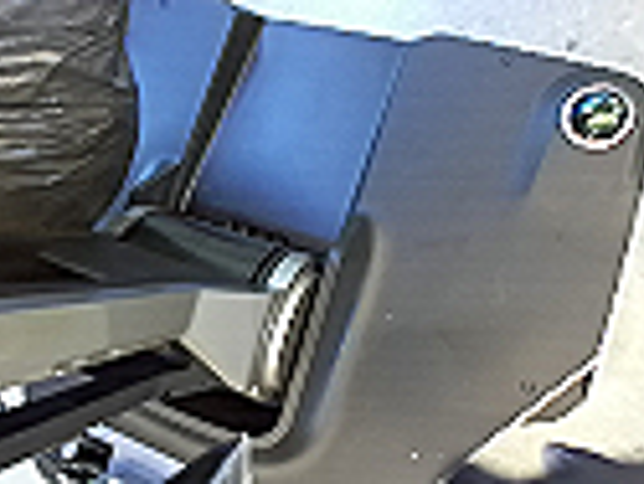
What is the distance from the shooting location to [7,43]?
0.239 meters

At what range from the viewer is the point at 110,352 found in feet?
0.746

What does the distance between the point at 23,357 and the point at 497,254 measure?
0.337 metres

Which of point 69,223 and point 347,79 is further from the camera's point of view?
point 347,79

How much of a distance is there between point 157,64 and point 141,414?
0.369 m

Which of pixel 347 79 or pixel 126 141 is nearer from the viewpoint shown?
pixel 126 141

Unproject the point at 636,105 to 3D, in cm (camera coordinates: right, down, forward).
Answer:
(25.5, -11.1, 37.1)

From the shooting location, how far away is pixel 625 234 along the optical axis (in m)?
0.367

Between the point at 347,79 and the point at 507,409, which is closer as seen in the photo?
the point at 507,409

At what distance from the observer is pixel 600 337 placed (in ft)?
1.184

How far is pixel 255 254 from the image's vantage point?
372mm

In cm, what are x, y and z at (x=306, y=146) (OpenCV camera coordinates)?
(-1.6, -10.1, 49.1)

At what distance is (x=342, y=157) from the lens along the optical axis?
475mm

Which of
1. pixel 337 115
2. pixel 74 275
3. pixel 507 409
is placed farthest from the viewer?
pixel 337 115

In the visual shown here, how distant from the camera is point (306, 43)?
52.3 cm

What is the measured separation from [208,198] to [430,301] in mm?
260

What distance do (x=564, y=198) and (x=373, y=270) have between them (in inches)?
6.71

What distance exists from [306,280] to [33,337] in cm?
20.5

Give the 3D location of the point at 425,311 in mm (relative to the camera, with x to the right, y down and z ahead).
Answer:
(87, 59, 393)

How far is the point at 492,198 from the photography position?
399 millimetres

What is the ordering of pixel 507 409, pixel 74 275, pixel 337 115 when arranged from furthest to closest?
pixel 337 115 → pixel 507 409 → pixel 74 275

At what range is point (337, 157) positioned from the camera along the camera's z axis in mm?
477

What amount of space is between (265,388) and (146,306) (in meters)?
0.153
